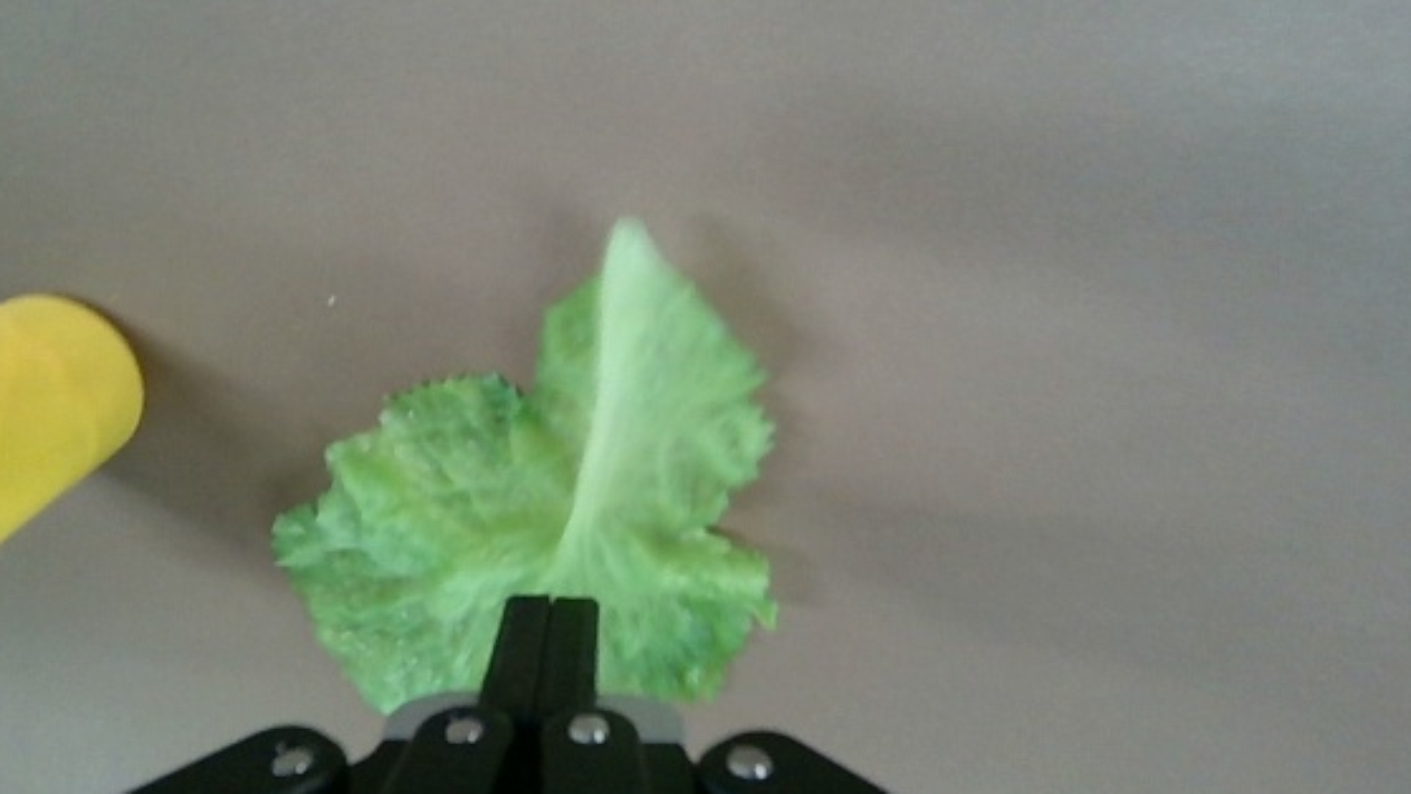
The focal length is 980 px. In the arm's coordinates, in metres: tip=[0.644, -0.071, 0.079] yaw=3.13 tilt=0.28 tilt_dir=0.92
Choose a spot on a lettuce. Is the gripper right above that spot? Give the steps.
Lettuce: pixel (582, 486)
Spot straight below the gripper: (609, 497)
Error right in the image: about -0.006 m
Error up in the image: about 0.001 m
Image right, in the arm's axes = (cos(yaw), sin(yaw)) = (cos(3.13), sin(3.13)) = (-1.000, 0.012)
Image up, in the arm's axes = (-sin(yaw), cos(yaw)) = (-0.012, -1.000)
Move = error right * image right + error up * image up = -0.006 * (-1.000, 0.012) + 0.001 * (-0.012, -1.000) = (0.006, -0.001) m
Goal = tip + move = (0.644, -0.071) + (0.006, -0.001) = (0.650, -0.072) m
Length of the move = sqrt(0.006^2 + (-0.001)^2) = 0.006 m
Lined up (within 0.02 m)? 0.006 < 0.02, so yes
